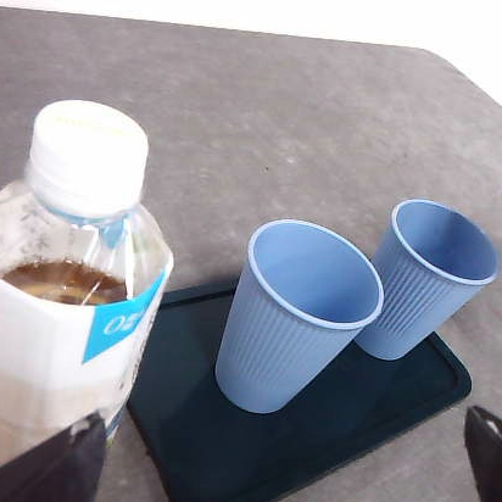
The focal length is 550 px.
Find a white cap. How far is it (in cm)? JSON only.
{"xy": [89, 149], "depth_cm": 14.8}
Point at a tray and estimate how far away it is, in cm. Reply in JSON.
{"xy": [227, 459], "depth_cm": 33.5}
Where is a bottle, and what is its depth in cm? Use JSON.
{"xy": [71, 258], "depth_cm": 16.3}
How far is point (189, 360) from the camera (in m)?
0.373
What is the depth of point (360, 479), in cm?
36.4
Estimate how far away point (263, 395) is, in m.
0.346
